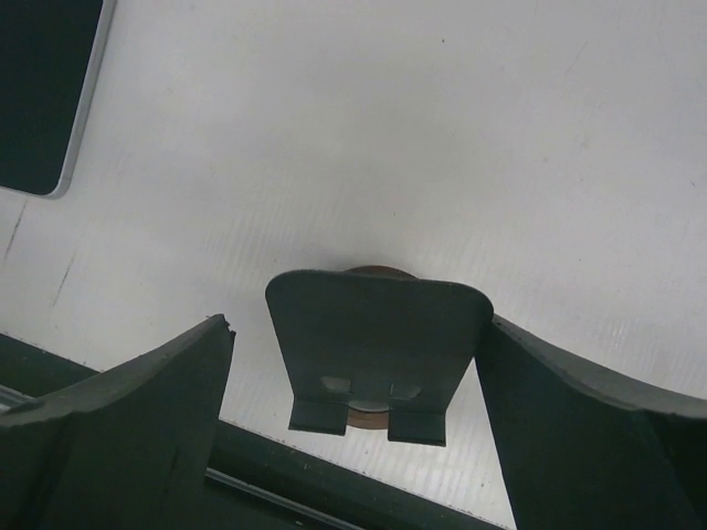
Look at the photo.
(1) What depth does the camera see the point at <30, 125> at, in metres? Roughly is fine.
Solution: About 0.26 metres
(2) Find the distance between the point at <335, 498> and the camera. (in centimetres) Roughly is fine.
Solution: About 25 centimetres
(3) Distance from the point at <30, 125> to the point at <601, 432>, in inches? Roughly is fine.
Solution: About 13 inches
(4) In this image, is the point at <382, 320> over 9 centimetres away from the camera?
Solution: Yes
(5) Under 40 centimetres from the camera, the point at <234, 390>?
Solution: Yes
